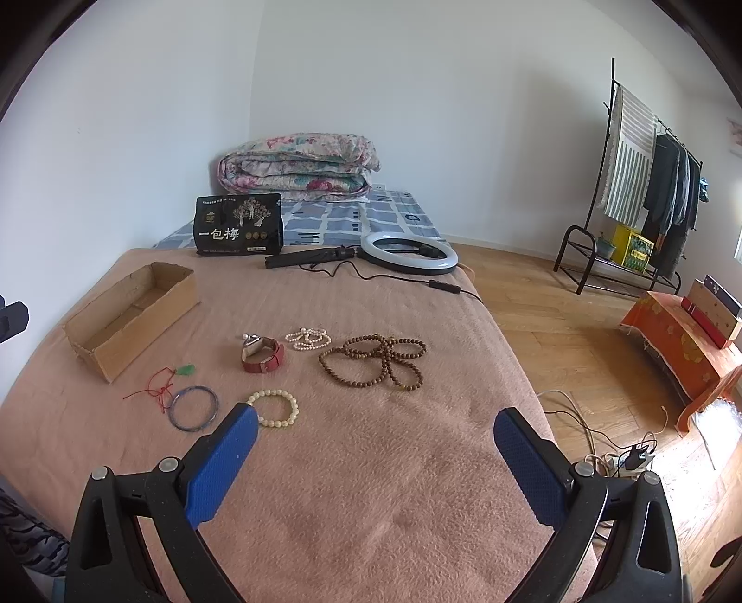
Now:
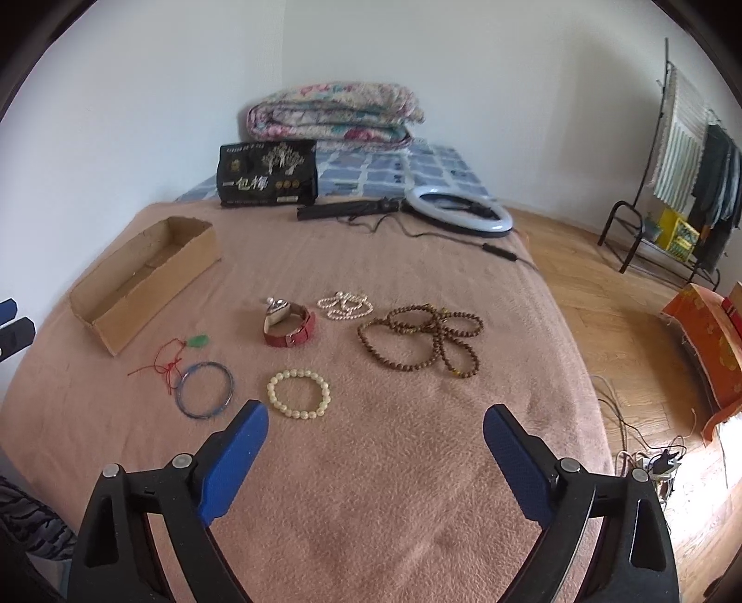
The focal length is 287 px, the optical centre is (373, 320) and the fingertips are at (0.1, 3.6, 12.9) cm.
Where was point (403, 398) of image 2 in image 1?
[357, 408]
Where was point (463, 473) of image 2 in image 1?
[412, 464]
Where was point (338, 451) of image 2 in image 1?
[306, 451]
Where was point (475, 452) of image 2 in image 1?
[421, 447]
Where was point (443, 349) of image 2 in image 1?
[390, 369]
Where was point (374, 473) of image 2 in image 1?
[336, 466]
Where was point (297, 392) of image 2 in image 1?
[271, 406]
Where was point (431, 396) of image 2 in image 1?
[381, 406]
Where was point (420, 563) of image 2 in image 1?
[383, 539]
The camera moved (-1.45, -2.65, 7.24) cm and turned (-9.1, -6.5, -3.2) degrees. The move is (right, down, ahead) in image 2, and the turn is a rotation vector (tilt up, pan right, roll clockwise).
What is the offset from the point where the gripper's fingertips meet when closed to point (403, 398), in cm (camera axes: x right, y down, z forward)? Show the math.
In image 1: (357, 408)
Lens distortion: small
Without the rotation = (357, 408) rotated by (9.1, 6.5, 3.2) degrees = (386, 360)
Shift in y = 360 − 398 = -38 px
Pixels from centre = 360 − 320 = 40 px
Depth = (focal length × move down − pixels from centre × move ahead) ÷ shift = (287 × (-2.65) − 40 × 7.24) ÷ (-38) = (-760.55 − 289.6) ÷ (-38) = -1050.15 ÷ (-38) = 27.6 cm
Right of the camera ≈ 3.0 cm
Down from the camera ≈ 7.8 cm
Offset = (right, down, depth) − fingertips = (3.0, 7.8, 27.6) − (0.1, 3.6, 12.9) = (2.9, 4.2, 14.7) cm
Between the fingers? no
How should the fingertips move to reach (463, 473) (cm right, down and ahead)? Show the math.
In image 1: (412, 464)
Lens distortion: too large to triangulate
Depth ≈ 23.0 cm
Right of the camera ≈ 8.4 cm
Down from the camera ≈ 14.3 cm
Offset = (right, down, depth) − fingertips = (8.4, 14.3, 23.0) − (0.1, 3.6, 12.9) = (8.3, 10.7, 10.1) cm
Between the fingers? no
